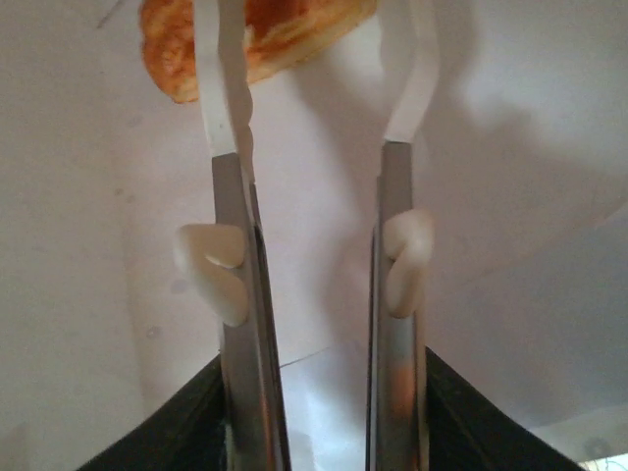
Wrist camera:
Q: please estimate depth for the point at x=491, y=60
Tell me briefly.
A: Looks like 12.9 cm.
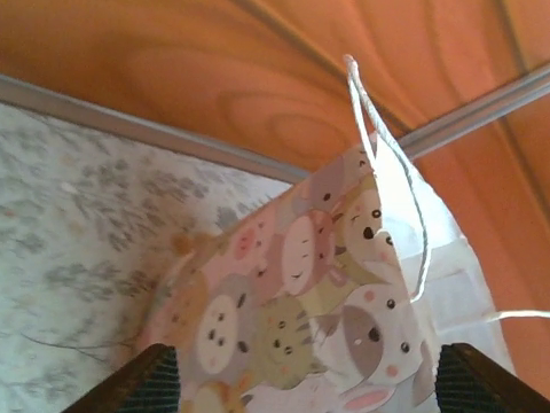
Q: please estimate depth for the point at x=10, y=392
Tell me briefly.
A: Looks like 30.5 cm.
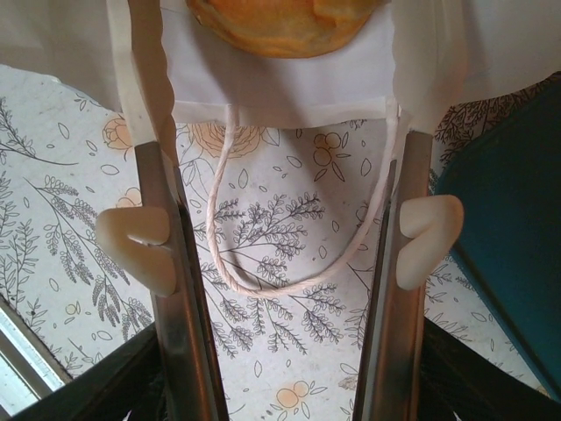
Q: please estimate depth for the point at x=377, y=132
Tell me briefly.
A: Looks like 17.2 cm.
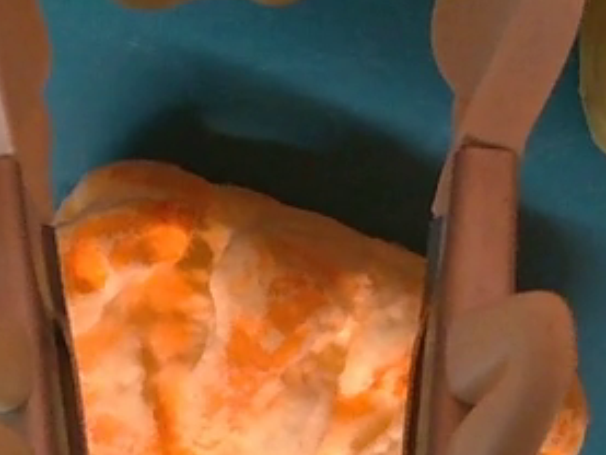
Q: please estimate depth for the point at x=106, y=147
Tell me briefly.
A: Looks like 17.8 cm.
